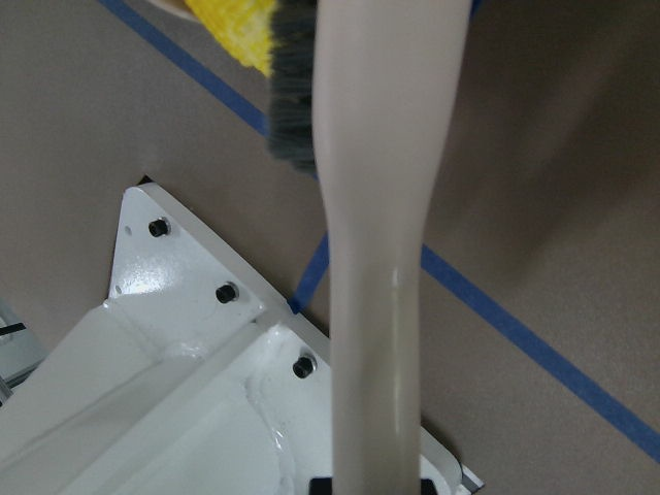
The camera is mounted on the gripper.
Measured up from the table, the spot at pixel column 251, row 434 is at 27 millimetres.
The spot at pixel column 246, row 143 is 0 millimetres above the table.
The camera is 178 millimetres above the table.
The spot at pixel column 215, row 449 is 50 millimetres above the table.
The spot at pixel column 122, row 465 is 106 millimetres above the table.
